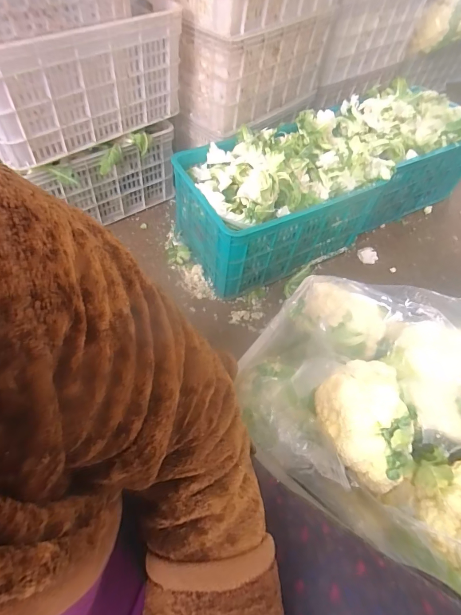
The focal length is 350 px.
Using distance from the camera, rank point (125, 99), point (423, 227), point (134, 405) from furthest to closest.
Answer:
point (423, 227) → point (125, 99) → point (134, 405)

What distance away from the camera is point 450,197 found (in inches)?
51.80

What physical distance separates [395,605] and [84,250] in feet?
1.253

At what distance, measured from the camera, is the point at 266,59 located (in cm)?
91.0

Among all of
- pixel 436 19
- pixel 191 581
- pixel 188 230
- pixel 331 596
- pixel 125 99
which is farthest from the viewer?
pixel 436 19

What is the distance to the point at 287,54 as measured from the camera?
3.153ft

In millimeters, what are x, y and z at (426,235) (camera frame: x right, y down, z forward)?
(665, -259, 1211)

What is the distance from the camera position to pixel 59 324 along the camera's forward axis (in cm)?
13.5

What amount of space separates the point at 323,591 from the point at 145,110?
3.301 ft

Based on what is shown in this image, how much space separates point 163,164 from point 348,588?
1.080m

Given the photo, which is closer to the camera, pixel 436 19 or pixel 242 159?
pixel 242 159

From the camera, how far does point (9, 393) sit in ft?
0.417

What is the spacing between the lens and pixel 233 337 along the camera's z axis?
95.3 centimetres

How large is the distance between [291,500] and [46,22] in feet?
2.979

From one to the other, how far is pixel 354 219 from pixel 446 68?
137.4 cm

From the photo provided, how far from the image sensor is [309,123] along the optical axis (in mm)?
910

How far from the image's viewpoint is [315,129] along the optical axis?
92.5 centimetres

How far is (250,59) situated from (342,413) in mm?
892

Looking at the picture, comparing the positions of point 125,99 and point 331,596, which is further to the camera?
point 125,99

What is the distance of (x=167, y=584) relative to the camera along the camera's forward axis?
282 millimetres

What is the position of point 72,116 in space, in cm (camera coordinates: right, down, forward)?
(-38.8, -47.0, 78.3)

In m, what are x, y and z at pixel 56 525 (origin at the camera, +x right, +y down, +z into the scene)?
(-0.084, 0.102, 0.179)

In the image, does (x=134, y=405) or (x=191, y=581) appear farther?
(x=191, y=581)
